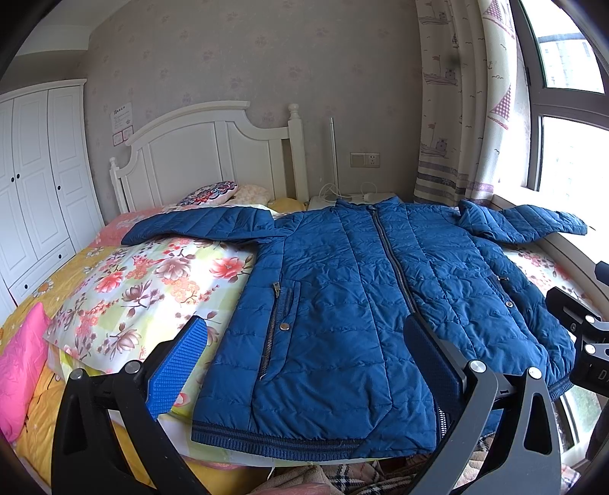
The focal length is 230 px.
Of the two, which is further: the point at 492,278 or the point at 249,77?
the point at 249,77

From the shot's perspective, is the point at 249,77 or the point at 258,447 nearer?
the point at 258,447

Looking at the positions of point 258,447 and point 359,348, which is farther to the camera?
point 359,348

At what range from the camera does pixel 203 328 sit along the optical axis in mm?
103

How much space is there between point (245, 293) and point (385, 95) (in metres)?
1.271

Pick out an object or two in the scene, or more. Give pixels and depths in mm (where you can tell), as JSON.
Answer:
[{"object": "white wardrobe", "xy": [34, 182]}, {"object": "pink cushion", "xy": [19, 365]}, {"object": "white headboard", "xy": [205, 152], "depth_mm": 1241}, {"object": "floral pillow", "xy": [144, 294], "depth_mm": 337}, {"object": "blue quilted jacket", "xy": [342, 297], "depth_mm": 320}]

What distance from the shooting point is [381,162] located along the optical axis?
1.238 metres

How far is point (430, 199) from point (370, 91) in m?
0.678

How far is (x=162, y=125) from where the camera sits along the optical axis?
1147mm

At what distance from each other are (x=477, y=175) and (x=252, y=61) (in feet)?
4.171

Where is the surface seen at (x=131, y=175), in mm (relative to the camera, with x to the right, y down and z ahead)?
(-1296, -564, 1324)

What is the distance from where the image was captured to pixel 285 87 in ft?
3.508

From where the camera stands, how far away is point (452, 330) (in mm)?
233

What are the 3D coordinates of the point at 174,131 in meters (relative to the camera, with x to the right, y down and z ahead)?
(-0.831, -0.759, 1.175)

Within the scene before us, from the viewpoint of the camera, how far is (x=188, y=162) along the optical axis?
4.182ft

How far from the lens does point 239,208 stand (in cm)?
58.9

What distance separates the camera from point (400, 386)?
0.613 feet

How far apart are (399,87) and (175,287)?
54.56 inches
